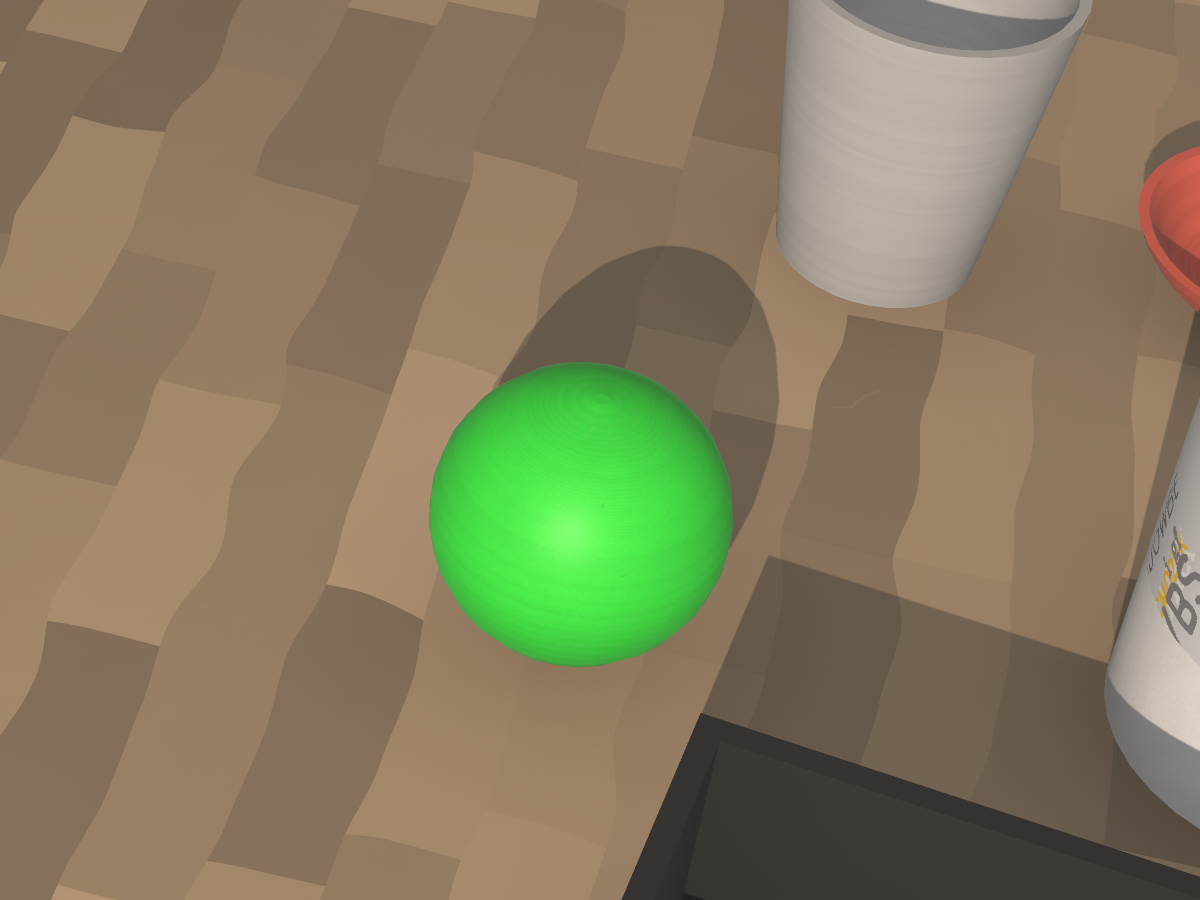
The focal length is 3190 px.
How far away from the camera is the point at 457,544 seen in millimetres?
681

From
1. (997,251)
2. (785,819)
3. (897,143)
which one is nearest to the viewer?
(785,819)

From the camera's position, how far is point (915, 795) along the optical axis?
61.9cm

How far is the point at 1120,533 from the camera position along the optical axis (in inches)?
30.40

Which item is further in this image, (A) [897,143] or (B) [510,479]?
(A) [897,143]

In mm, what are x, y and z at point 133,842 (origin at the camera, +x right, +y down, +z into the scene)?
(-96, 81, 657)

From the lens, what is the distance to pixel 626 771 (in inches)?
27.20

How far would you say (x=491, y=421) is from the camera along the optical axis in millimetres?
682

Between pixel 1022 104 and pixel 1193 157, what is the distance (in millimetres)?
97

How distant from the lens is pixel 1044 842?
0.615 m

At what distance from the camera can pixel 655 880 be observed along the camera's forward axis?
59.4 centimetres

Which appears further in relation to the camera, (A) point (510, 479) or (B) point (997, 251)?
(B) point (997, 251)

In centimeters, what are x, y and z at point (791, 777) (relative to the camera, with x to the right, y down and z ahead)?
(3.7, 6.4, 62.3)

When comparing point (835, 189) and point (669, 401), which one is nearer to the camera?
point (669, 401)

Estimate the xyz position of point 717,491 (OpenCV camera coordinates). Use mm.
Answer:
(25, 9, 686)

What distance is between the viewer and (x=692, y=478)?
0.679 meters

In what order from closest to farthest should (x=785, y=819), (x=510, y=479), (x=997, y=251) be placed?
1. (x=785, y=819)
2. (x=510, y=479)
3. (x=997, y=251)

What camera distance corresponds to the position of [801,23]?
30.87 inches

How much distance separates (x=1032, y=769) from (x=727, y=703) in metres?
0.069

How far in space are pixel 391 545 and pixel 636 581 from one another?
0.272ft

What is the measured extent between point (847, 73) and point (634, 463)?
0.494 ft

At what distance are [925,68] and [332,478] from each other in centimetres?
17.2

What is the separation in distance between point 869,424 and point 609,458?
0.447 feet
